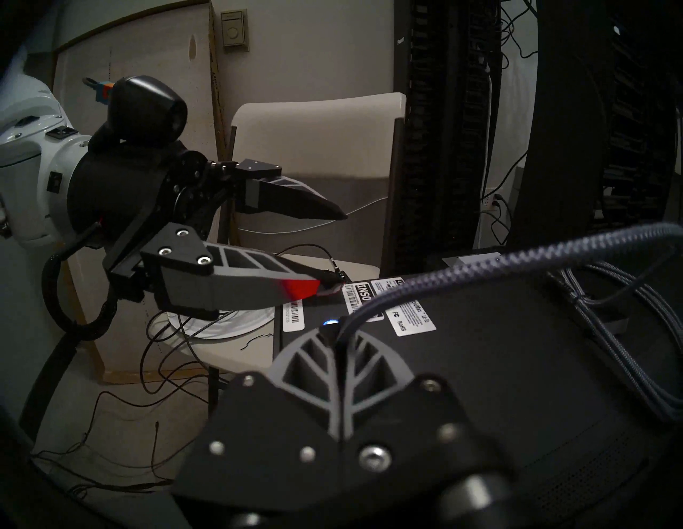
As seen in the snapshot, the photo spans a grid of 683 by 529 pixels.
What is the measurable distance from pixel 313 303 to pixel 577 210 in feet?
1.198

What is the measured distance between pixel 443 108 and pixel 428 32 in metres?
0.249

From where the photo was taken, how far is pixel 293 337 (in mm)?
180

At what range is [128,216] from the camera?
131 mm

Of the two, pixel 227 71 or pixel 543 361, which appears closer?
pixel 543 361

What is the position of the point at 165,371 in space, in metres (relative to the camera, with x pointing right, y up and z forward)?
(-0.644, -0.422, 0.880)

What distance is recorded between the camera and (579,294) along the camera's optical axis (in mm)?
185

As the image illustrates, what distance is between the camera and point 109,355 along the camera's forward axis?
2.829 feet

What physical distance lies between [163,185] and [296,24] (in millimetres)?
947

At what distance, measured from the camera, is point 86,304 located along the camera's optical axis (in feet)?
2.601

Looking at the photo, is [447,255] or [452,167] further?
[447,255]

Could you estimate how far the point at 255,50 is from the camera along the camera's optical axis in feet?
2.483

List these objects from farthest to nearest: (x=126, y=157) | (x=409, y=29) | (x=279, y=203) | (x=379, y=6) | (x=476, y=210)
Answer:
(x=476, y=210), (x=379, y=6), (x=409, y=29), (x=279, y=203), (x=126, y=157)

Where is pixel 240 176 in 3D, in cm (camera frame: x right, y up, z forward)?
(-7.6, 6.4, 19.6)

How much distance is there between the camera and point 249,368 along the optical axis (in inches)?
16.75

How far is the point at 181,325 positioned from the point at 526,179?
0.667 meters

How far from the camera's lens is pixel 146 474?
569mm

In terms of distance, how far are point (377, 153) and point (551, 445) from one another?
24.21 inches

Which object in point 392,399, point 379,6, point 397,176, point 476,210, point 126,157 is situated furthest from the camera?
point 476,210

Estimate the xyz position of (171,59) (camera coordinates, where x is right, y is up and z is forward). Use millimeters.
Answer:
(-490, 586, 634)

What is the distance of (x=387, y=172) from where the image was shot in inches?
23.71

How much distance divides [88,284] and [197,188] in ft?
3.294

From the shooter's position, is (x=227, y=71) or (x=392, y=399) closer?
(x=392, y=399)
